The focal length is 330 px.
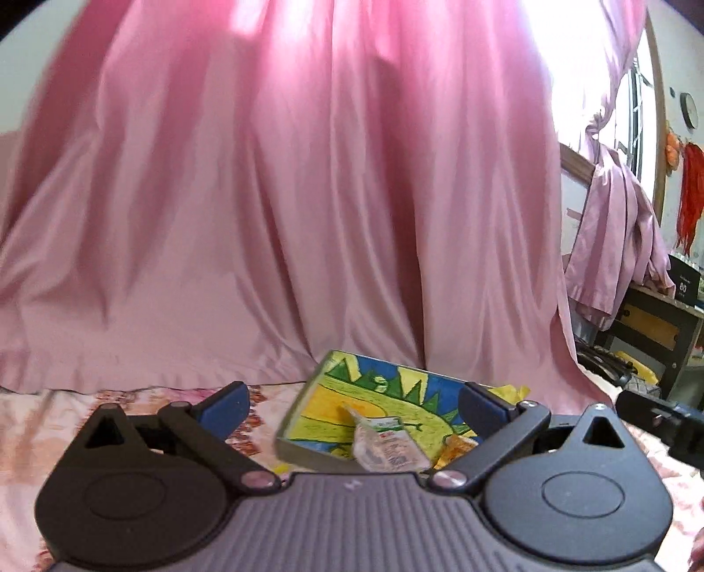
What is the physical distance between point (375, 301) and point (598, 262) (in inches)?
25.97

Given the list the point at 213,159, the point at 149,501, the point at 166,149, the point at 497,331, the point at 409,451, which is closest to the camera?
the point at 149,501

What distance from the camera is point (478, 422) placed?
11.4 cm

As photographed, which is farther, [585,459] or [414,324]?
[414,324]

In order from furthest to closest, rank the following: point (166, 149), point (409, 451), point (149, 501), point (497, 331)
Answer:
point (497, 331) > point (166, 149) > point (409, 451) > point (149, 501)

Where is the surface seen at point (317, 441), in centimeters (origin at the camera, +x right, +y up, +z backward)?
(-4.6, -17.0, -38.3)

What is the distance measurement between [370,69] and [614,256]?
77.3 centimetres

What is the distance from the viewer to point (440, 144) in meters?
0.470

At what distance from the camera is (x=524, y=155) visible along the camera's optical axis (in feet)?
1.709

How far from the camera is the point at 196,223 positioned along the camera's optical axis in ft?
1.642

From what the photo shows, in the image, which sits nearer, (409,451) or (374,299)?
(409,451)

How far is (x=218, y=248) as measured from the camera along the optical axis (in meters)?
0.532

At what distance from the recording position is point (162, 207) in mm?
458

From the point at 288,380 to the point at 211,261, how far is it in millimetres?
246

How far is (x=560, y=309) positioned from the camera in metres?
0.586

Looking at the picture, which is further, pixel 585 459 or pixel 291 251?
pixel 291 251

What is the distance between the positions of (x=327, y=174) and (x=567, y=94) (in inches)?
32.00

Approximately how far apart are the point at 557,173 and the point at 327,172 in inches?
16.80

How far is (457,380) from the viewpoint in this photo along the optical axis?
0.547 m

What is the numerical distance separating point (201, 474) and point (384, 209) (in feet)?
1.774

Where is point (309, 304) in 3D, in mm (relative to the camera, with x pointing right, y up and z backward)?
(-75, 2, -549)

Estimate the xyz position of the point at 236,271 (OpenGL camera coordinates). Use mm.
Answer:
(-210, 61, -558)

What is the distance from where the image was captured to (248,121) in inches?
16.32
